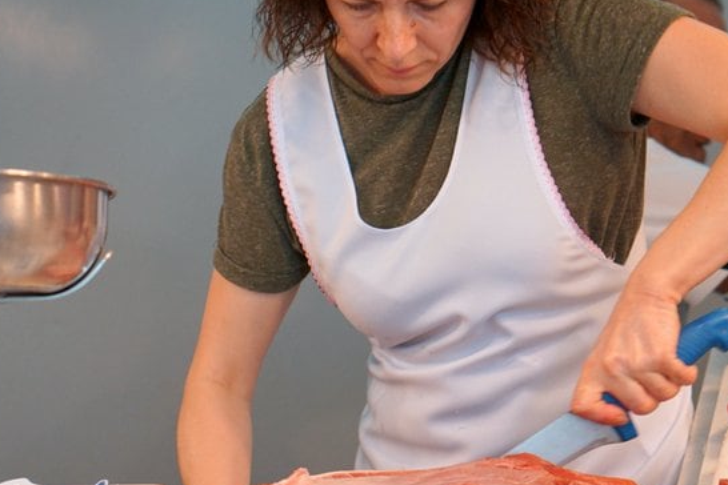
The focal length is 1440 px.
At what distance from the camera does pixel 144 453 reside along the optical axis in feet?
15.3

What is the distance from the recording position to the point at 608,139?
1966mm

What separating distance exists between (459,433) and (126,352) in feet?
9.05

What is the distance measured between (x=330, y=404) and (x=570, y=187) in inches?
105

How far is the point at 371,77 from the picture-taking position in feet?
6.54

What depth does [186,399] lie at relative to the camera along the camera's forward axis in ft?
6.86

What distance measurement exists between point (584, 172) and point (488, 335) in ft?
0.87

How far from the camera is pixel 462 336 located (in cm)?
201

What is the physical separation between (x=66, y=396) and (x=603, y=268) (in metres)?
3.02

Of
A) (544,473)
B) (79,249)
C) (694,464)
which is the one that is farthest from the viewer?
(694,464)

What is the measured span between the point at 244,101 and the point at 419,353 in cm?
261

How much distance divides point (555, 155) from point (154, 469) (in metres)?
2.97

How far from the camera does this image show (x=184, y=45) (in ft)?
15.0

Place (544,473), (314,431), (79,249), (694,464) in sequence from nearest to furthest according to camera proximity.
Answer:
(79,249)
(544,473)
(694,464)
(314,431)

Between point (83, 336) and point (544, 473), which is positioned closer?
point (544, 473)

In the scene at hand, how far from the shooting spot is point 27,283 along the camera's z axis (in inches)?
42.6

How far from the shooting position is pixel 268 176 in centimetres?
207

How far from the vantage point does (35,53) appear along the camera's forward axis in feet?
15.3

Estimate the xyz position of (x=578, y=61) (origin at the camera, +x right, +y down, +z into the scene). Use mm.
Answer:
(288, -243, 1934)

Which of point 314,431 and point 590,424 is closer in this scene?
point 590,424

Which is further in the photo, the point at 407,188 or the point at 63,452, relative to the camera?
the point at 63,452

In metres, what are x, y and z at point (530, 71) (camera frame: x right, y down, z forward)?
(0.23, -0.23, 1.96)

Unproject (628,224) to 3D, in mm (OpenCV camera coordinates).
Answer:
(379, -26, 2057)
